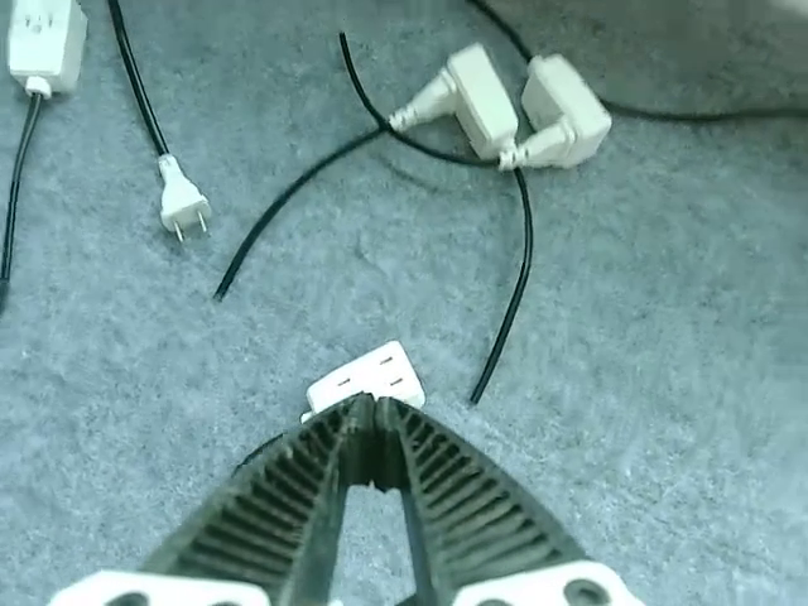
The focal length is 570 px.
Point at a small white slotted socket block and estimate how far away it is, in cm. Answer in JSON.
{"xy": [366, 370], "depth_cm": 26.0}
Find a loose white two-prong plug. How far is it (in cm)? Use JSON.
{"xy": [181, 202], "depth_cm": 28.8}
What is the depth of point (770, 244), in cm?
30.6
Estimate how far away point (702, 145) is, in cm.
31.7
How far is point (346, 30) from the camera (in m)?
0.32
